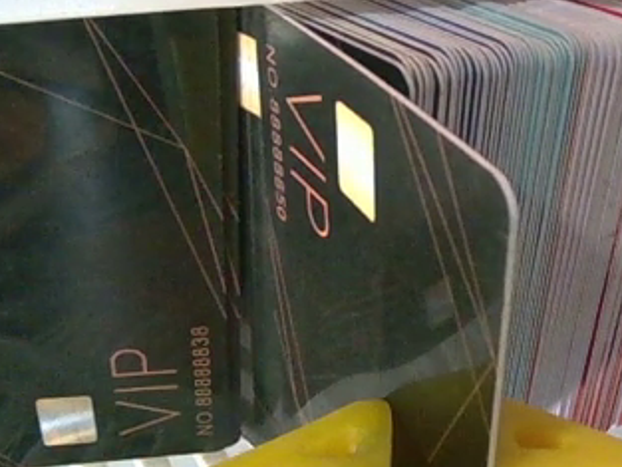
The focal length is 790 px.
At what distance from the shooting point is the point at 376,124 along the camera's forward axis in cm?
7.8

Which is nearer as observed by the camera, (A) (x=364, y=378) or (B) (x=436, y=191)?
(B) (x=436, y=191)

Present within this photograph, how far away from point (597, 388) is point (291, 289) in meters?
0.063

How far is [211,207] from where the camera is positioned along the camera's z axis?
11.8cm

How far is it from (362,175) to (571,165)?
34mm

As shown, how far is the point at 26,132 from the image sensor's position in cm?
10.6

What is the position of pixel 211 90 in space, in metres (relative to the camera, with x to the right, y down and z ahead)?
(-0.013, -0.019, 0.107)

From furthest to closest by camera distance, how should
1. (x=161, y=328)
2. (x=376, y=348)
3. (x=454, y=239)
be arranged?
(x=161, y=328)
(x=376, y=348)
(x=454, y=239)

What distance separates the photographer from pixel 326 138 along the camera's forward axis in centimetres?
8.8

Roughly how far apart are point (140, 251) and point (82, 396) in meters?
0.029

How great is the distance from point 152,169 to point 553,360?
68mm

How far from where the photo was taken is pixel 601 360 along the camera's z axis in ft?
0.436

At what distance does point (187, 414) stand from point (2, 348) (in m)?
0.031

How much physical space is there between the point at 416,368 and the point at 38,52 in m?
0.060

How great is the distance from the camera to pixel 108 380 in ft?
0.436

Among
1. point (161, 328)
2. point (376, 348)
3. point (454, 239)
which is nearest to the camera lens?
point (454, 239)

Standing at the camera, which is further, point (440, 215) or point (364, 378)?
point (364, 378)

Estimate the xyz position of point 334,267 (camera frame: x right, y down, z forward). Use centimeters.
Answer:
(0.3, 0.4, 9.6)

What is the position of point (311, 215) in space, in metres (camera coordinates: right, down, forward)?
(0.000, -0.002, 0.097)

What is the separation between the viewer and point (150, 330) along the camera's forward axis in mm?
129

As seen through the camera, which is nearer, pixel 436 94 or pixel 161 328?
pixel 436 94

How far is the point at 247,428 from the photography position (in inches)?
5.63

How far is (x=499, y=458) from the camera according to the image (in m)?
0.075
